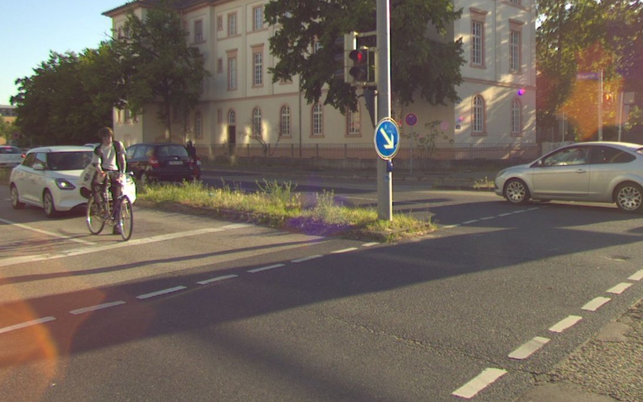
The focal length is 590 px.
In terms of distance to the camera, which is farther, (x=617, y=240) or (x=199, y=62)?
(x=199, y=62)

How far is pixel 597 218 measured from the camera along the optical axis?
415 inches

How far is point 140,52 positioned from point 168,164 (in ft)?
107

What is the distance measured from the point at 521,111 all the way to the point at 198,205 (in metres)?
27.0

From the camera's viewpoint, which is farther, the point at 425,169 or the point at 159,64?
the point at 159,64

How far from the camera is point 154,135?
50.7 metres

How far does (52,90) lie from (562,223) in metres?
61.9

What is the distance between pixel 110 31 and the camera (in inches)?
1866

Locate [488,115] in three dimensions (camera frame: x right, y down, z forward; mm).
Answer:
(9711, -4739, 32823)

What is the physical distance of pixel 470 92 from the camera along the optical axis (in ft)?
103

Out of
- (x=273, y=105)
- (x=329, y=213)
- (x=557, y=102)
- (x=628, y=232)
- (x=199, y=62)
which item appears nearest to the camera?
(x=628, y=232)

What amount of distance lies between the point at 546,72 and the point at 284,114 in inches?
750

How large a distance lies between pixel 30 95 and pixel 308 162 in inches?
1743

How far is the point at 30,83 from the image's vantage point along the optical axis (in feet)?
218

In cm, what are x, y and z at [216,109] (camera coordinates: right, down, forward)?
(-860, -737, 4903)

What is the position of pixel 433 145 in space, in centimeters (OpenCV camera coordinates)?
(627, -299, 3199)

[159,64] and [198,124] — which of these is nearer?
[159,64]

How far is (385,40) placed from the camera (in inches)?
1016

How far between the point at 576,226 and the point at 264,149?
3193 cm

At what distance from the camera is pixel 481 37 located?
32252 mm

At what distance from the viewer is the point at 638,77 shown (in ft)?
114

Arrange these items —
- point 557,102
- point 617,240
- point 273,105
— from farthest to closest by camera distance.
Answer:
point 273,105 → point 557,102 → point 617,240

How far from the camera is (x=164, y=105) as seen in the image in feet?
156
